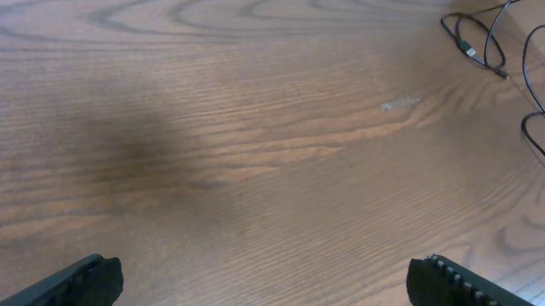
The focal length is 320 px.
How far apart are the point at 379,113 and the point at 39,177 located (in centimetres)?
42.3

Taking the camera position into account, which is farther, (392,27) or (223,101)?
(392,27)

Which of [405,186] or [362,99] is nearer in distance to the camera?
[405,186]

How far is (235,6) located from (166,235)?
345 mm

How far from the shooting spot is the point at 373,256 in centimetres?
36.5

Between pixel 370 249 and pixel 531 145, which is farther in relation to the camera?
pixel 531 145

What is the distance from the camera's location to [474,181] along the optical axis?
1.559 feet

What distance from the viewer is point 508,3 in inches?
30.22

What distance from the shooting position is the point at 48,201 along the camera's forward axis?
28.1 centimetres

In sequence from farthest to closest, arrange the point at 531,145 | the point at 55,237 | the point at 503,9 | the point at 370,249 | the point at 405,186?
the point at 503,9, the point at 531,145, the point at 405,186, the point at 370,249, the point at 55,237

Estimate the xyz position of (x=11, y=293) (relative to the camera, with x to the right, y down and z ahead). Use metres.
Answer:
(-0.207, 0.112, 0.244)

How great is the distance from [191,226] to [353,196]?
0.196m

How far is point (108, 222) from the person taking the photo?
29.0 centimetres

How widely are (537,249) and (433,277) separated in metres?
0.514

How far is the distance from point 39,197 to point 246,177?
197 millimetres

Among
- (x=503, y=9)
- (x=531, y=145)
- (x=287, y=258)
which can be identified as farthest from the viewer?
(x=503, y=9)

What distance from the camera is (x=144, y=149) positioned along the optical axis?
0.332 metres

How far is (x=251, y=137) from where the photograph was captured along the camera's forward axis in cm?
38.2

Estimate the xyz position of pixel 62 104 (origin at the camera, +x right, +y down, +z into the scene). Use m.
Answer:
(-0.217, -0.050, 0.325)

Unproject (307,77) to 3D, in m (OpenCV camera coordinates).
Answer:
(0.050, -0.106, 0.457)

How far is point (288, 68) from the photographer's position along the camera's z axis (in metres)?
0.453

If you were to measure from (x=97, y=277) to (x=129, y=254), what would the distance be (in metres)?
0.230

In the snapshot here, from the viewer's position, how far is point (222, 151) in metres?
0.361
